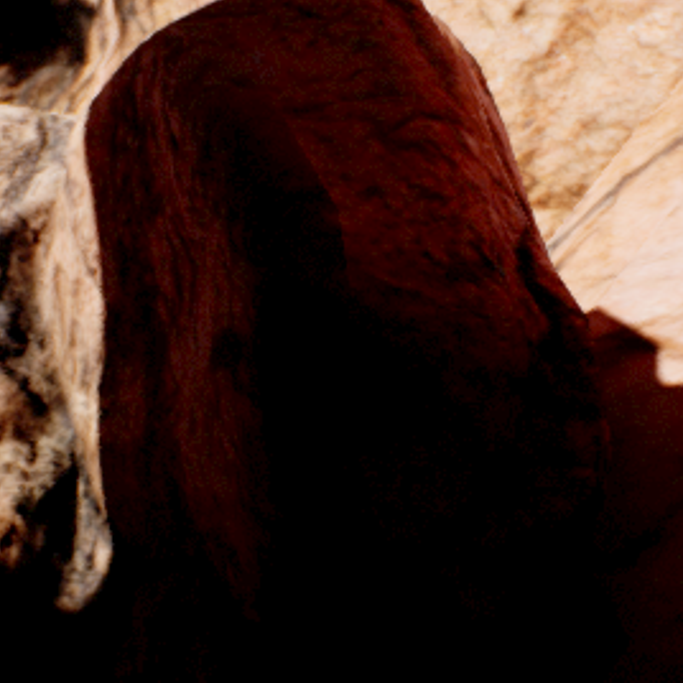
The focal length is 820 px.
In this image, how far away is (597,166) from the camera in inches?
409

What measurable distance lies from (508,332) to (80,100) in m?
13.2

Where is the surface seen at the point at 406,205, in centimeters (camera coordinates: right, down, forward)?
(26, -52, 312)

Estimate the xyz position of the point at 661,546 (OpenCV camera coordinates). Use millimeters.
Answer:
(1673, 1070, 4142)

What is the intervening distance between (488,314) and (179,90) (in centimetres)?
166

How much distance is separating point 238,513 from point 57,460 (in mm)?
2908

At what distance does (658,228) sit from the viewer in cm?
753

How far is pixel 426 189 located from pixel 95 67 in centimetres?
1341

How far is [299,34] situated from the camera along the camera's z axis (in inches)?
152

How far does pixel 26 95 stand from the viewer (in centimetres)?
1542

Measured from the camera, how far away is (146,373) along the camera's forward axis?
14.9ft

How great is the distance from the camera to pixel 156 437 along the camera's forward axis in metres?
4.27

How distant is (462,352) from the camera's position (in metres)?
2.99

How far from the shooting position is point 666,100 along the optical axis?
34.4 feet

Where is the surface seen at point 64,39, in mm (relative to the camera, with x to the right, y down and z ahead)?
(-5178, -5697, 15830)

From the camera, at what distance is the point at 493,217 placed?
337 cm
